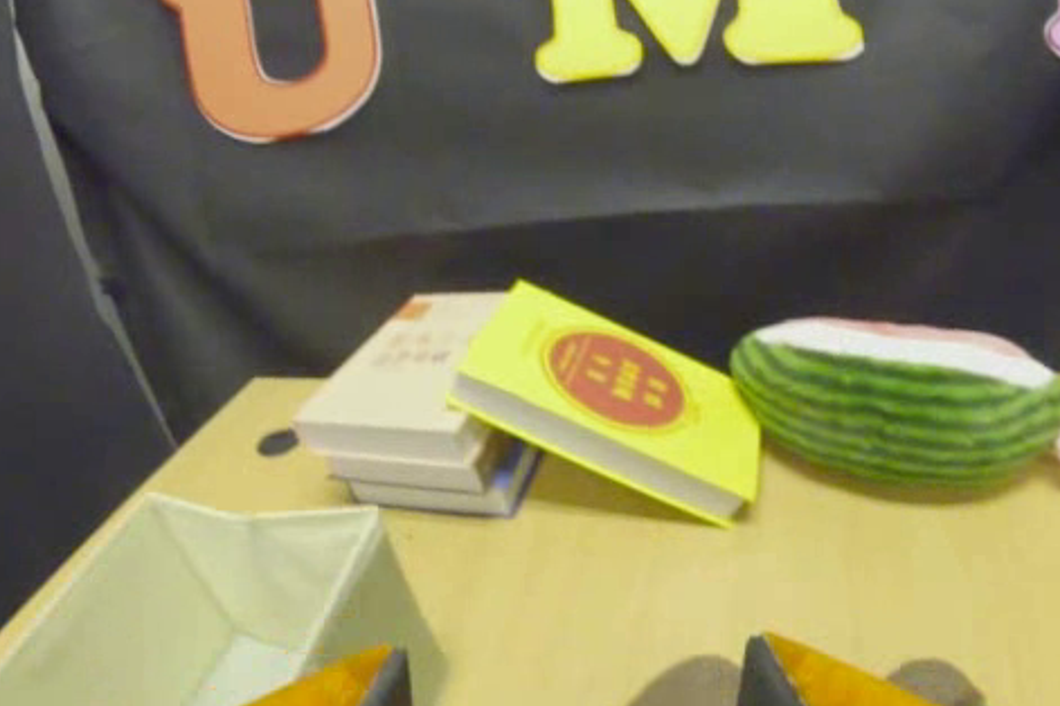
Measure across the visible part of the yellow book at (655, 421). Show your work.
Physical size ~ 26.1 cm
Edges: (474, 337), (756, 468)
Apparent size = sqrt((756 - 474)**2 + (468 - 337)**2) = 311 px
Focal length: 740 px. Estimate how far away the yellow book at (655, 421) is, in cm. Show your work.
Distance = focal length * physical size / apparent size = 740 * 26.1 / 311 = 62.1 cm
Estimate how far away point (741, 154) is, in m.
0.707
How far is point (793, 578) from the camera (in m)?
0.513
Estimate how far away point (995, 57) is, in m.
0.590
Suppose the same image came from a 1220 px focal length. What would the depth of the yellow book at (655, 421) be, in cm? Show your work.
Distance = focal length * physical size / apparent size = 1220 * 26.1 / 311 = 102.4 cm
